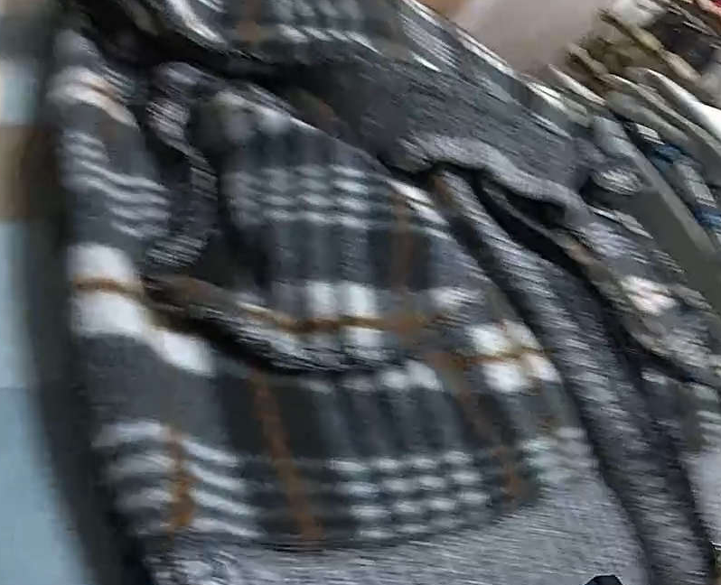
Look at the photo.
Prompt: Distance from the surface at (117, 397) to the surface at (120, 418) (m)?
Response: 0.005

Prompt: Is the surface at (117, 397) farther from the camera than the surface at (358, 300), or is it the other way around?
Response: surface at (358, 300)

Prompt: Am I right that the surface at (534, 567) is closer to the camera than the surface at (154, 15), or not?
Response: yep

Prompt: does the camera sit more than 1 m from the surface at (688, 86)
Response: yep

